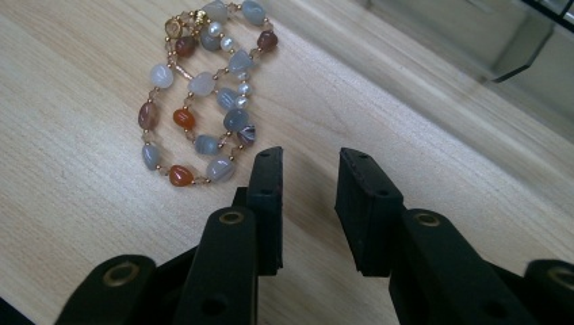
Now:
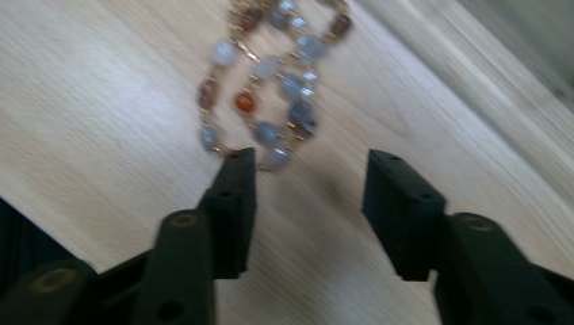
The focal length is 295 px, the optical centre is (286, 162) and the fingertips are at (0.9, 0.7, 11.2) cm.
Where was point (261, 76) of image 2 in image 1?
[195, 92]
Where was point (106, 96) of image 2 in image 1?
[52, 130]
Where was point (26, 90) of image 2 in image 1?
out of view
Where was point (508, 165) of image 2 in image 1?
[453, 152]
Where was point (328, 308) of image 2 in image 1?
out of view
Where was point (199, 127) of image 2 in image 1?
[141, 148]
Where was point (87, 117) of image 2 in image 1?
[32, 151]
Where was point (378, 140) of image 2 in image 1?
[319, 141]
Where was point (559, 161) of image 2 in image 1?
[502, 143]
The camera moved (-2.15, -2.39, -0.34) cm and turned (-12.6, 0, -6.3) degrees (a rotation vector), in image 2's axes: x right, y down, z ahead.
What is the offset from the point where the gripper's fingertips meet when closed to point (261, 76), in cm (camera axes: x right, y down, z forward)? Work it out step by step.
Same point in image 1: (195, 92)
Lens distortion: small
With the camera's turn undone = (195, 92) rotated by (12.6, 0, 6.3) degrees = (200, 8)
Disparity in y = 8 − 76 = -68 px
Pixels from centre = 8 − 162 = -154 px
Depth = (focal length × move down − pixels from centre × move ahead) ÷ disparity = (295 × (-2.39) − (-154) × (-0.34)) ÷ (-68) = (-705.05 − 52.36) ÷ (-68) = -757.41 ÷ (-68) = 11.1 cm
Right of the camera = (x − centre x) × depth ÷ focal length = (261 − 286) × 11.1 ÷ 295 = -0.9 cm
Down from the camera = (y − centre y) × depth ÷ focal length = (76 − 162) × 11.1 ÷ 295 = -3.2 cm
Offset = (right, down, depth) − fingertips = (-0.9, -3.2, 11.1) − (0.9, 0.7, 11.2) = (-1.8, -3.9, -0.1) cm
If I closed now, would that point be between the fingertips? no
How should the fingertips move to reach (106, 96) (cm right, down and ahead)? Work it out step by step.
Same point in image 1: (52, 130)
Lens distortion: small
With the camera's turn undone = (52, 130) rotated by (12.6, 0, 6.3) degrees = (47, 34)
Disparity in y = 34 − 96 = -62 px
Pixels from centre = 34 − 162 = -128 px
Depth = (focal length × move down − pixels from centre × move ahead) ÷ disparity = (295 × (-2.39) − (-128) × (-0.34)) ÷ (-62) = (-705.05 − 43.52) ÷ (-62) = -748.57 ÷ (-62) = 12.1 cm
Right of the camera = (x − centre x) × depth ÷ focal length = (106 − 286) × 12.1 ÷ 295 = -7.4 cm
Down from the camera = (y − centre y) × depth ÷ focal length = (96 − 162) × 12.1 ÷ 295 = -2.7 cm
Offset = (right, down, depth) − fingertips = (-7.4, -2.7, 12.1) − (0.9, 0.7, 11.2) = (-8.3, -3.4, 0.9) cm
If I closed now, would that point be between the fingertips? no
